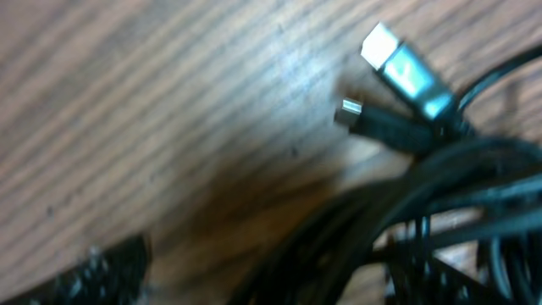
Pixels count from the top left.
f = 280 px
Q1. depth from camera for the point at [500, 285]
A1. 9.1 cm.

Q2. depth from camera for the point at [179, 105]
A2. 10.0 cm.

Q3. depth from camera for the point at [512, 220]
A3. 6.8 cm.

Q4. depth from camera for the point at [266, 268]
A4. 9.7 cm.

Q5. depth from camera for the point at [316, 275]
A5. 8.8 cm.

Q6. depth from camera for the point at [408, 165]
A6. 9.7 cm.

